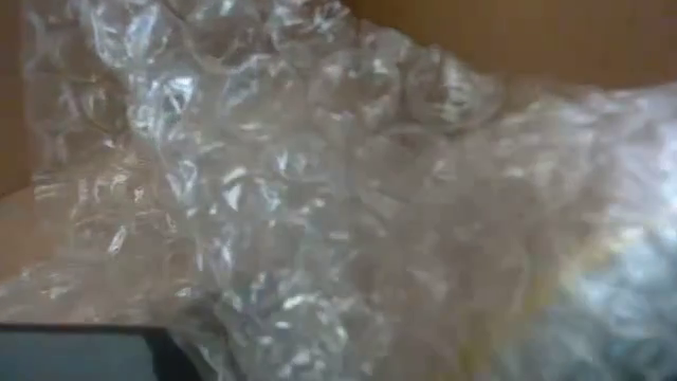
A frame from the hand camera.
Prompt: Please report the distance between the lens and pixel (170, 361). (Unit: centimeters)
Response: 4 cm.

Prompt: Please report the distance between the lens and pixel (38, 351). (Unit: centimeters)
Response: 4 cm.

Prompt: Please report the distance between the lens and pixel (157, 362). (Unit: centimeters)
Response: 4 cm.

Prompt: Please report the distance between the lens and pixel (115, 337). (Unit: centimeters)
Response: 3 cm.

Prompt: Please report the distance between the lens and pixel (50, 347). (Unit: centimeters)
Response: 4 cm.

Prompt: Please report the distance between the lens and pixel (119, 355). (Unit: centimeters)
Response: 4 cm.

